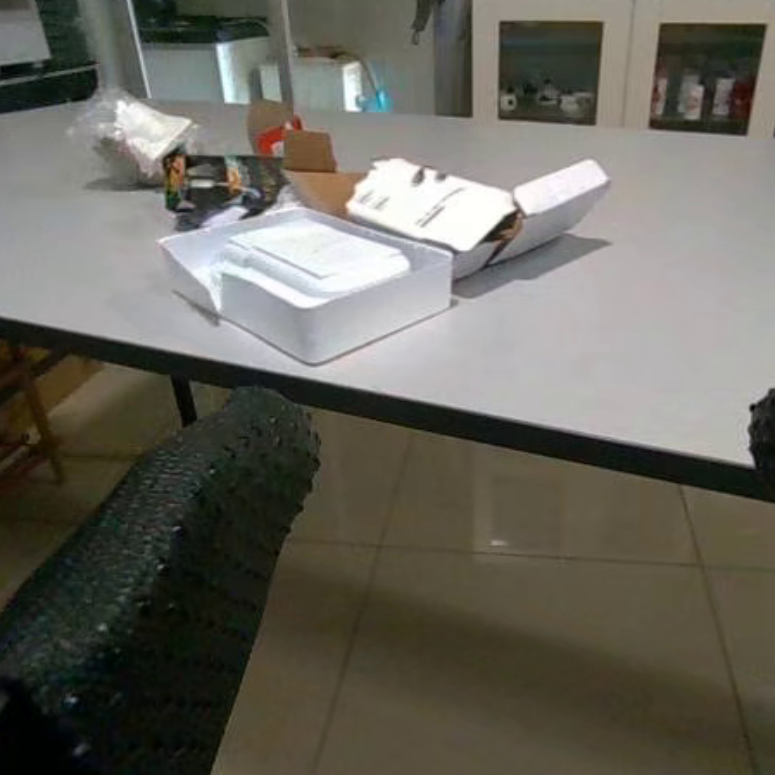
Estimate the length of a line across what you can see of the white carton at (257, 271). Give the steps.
True span ≈ 16.2 cm
Edge pixels: (159, 242), (419, 319)
Span in pixels = sqrt((419 - 159)^2 + (319 - 242)^2) = 271 px
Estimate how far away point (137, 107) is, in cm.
57.7
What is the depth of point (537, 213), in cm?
44.0
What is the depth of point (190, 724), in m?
0.07
